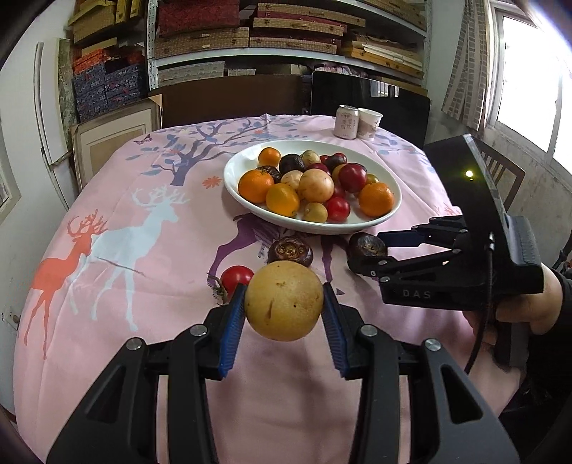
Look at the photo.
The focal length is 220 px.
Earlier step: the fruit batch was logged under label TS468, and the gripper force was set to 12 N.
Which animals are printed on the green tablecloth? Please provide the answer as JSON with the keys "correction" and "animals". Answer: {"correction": "The tablecloth is pink, not green.", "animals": "deer"}
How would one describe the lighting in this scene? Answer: The scene is brightly lit, with daylight entering through a window on the right.
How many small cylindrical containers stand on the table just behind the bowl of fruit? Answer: Two containers.
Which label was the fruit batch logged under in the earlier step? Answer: Label TS468.
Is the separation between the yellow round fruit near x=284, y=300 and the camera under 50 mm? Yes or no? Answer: No
